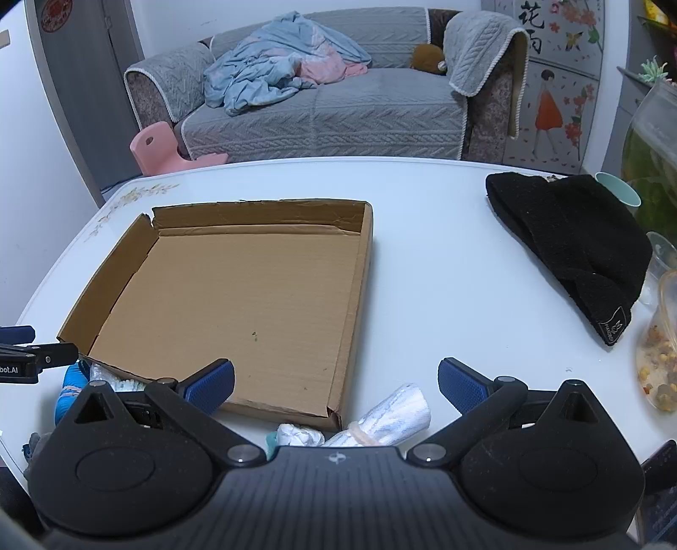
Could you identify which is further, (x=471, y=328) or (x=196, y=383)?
(x=471, y=328)

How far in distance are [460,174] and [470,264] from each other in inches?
7.86

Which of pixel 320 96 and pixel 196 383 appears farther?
pixel 320 96

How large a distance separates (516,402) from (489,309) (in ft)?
0.763

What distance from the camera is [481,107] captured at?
931 millimetres

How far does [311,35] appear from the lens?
1161 millimetres

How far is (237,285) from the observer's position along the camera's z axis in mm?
335

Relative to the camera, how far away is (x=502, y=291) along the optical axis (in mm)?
295

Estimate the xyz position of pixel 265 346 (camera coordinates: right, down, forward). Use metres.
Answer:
(-0.064, 0.053, 0.280)

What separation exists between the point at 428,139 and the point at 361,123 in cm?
25.5

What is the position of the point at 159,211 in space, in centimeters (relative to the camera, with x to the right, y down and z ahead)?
(-26.1, -11.4, 40.6)

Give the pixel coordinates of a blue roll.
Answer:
(68,387)

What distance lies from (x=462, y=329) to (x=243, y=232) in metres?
0.288

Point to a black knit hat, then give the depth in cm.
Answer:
[571, 250], 26.1 cm

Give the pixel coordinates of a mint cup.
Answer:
(620, 191)

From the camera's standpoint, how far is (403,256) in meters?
0.343

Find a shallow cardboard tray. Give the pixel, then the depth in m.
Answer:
(356,296), 0.247 m

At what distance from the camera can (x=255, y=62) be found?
1.084 m

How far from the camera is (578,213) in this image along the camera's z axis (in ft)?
0.876

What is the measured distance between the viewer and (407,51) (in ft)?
3.940

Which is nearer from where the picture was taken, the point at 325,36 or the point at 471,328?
the point at 471,328
